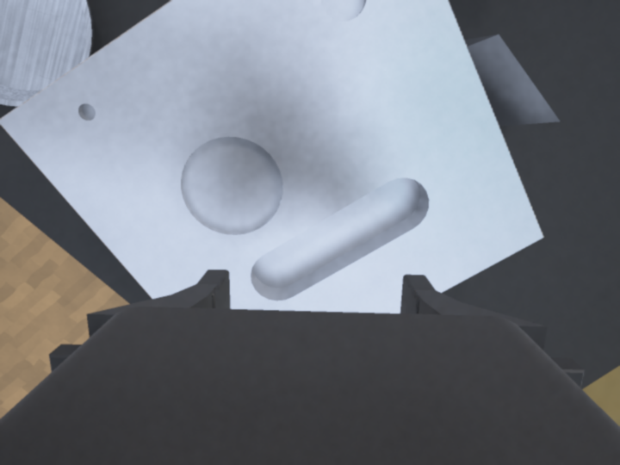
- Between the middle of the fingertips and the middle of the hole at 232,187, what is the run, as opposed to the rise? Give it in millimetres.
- ~45 millimetres.
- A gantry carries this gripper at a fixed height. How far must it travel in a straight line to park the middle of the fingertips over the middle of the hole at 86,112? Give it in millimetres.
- ~113 millimetres.
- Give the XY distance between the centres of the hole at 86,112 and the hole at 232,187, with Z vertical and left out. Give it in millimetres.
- ~69 millimetres.
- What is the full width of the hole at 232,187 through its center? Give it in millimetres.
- ~47 millimetres.
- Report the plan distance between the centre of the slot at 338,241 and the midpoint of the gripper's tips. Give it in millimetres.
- ~16 millimetres.
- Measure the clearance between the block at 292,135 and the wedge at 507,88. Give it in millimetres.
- ~14 millimetres.
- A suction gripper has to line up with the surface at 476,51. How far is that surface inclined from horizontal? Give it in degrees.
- ~76°.
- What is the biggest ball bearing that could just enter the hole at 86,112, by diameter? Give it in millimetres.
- ~7 millimetres.
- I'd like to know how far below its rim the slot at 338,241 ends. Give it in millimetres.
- ~14 millimetres.
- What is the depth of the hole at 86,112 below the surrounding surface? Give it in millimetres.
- ~4 millimetres.
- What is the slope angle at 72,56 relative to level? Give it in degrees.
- ~0°.
